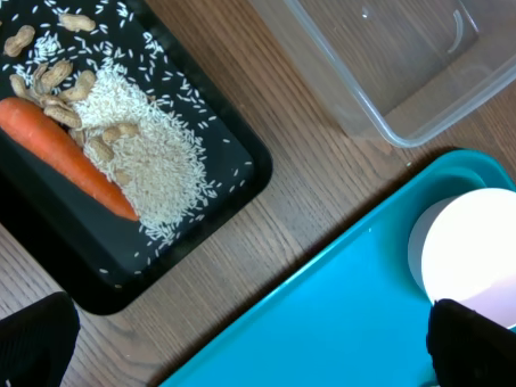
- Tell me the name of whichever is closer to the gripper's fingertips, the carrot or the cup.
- The carrot
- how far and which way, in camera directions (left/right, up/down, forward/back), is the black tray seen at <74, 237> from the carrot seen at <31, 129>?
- Right 1.8 cm, down 8.7 cm, forward 3.1 cm
